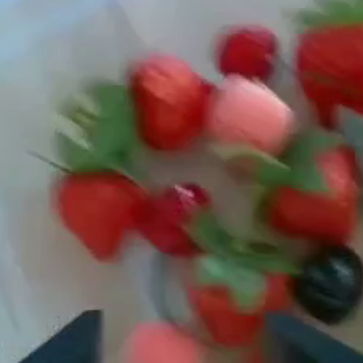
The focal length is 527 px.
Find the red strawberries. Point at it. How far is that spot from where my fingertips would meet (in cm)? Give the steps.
Where the fingertips would meet: at (197, 334), depth ≈ 10.9 cm
Red strawberries: at (166, 97), depth ≈ 17.1 cm
Forward = object depth - fingertip depth = 17.1 - 10.9 = 6.2 cm
Right of the fingertips ≈ -0.4 cm
Down from the fingertips ≈ -6.7 cm
Distance = √(forward² + right² + down²) = √(6.2² + (-0.4)² + (-6.7)²) = 9.1 cm
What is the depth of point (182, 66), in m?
0.18
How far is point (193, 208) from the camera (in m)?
0.17
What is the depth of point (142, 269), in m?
0.20
